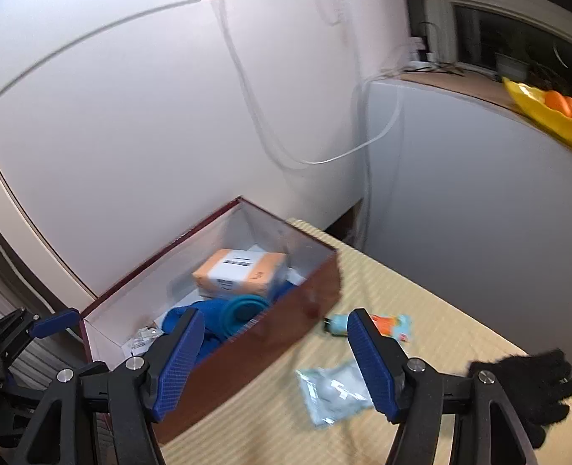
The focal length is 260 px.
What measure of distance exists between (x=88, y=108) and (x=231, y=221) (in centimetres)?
26.0

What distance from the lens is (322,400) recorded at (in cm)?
23.3

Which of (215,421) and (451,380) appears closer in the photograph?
(451,380)

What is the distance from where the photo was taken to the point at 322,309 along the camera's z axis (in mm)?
302

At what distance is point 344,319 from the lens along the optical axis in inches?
11.54

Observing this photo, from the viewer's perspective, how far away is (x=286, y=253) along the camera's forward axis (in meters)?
0.371

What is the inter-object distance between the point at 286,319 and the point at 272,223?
0.449 ft

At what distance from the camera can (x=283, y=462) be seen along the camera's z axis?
19.0 cm

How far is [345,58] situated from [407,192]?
33.2 centimetres

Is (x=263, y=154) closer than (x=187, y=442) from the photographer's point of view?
No

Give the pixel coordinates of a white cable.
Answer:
[318,162]

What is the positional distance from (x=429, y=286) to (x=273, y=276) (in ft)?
1.829

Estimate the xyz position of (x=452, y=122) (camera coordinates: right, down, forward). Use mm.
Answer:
(313, -210, 382)

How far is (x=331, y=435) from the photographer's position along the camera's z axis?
0.678 ft

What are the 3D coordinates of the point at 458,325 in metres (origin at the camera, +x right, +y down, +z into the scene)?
(0.225, 0.117, 0.265)

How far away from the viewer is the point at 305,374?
0.837 ft

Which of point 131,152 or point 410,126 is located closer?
point 131,152

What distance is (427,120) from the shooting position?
16.55 inches
